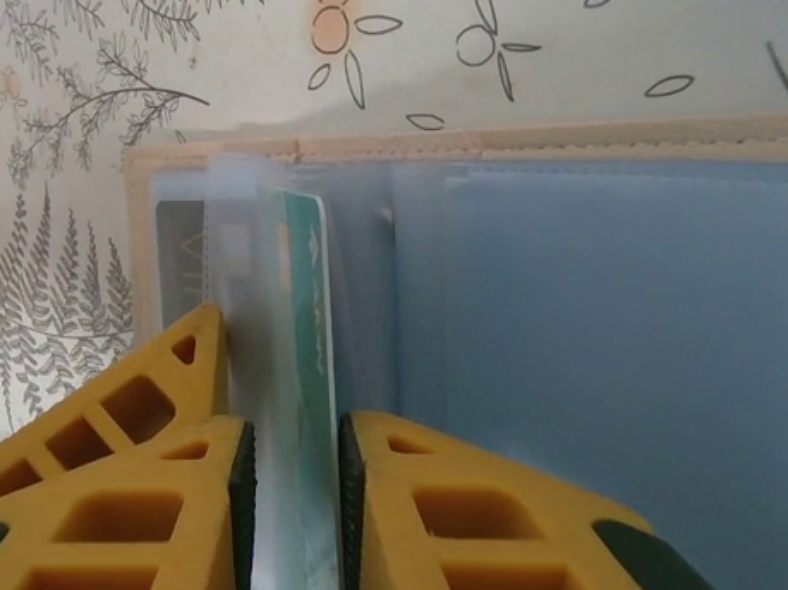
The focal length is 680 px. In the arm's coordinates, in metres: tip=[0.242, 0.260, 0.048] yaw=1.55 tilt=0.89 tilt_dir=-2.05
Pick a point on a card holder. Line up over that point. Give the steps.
Card holder: pixel (601, 306)
Going straight down, the gripper lands at: (445, 383)
Error right in the image ≈ 0.026 m
Error up in the image ≈ 0.019 m
Image right, in the arm's axes = (cos(yaw), sin(yaw)) = (cos(1.55), sin(1.55)) = (0.021, 1.000)
Image up, in the arm's axes = (-sin(yaw), cos(yaw)) = (-1.000, 0.021)
Move = error right × image right + error up × image up = 0.026 × (0.021, 1.000) + 0.019 × (-1.000, 0.021) = (-0.018, 0.026) m
Goal = tip + move = (0.242, 0.260) + (-0.018, 0.026) = (0.224, 0.286) m
Length of the move = √((-0.018)² + 0.026²) = 0.032 m
Lined up already (within 0.02 m)? 0.032 ≥ 0.02, so no
